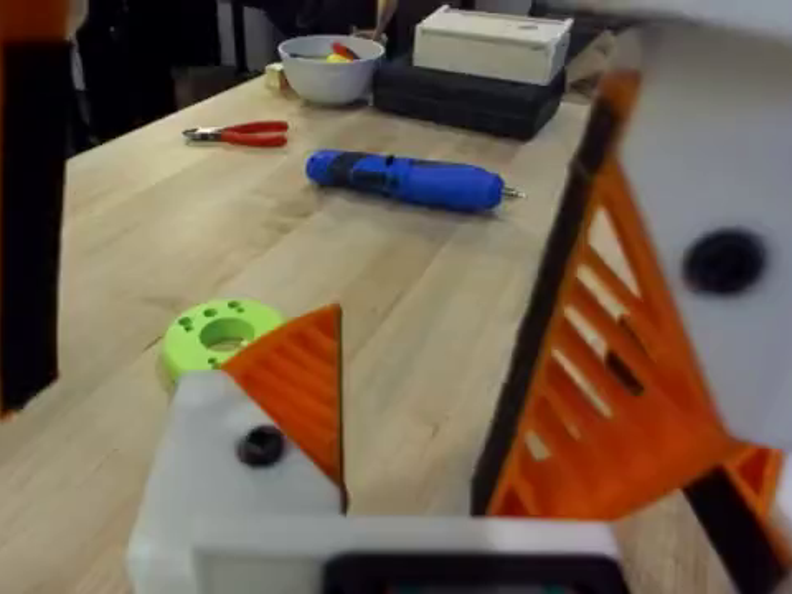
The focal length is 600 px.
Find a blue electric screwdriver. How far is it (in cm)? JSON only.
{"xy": [410, 179], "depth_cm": 60.5}
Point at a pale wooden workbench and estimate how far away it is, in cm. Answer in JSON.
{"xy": [472, 314], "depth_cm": 47.7}
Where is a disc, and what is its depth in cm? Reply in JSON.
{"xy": [220, 332], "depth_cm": 43.6}
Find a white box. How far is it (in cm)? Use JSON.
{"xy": [492, 42], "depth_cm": 77.5}
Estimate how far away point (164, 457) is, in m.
0.108
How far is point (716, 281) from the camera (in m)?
0.103
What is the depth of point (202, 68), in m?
2.567
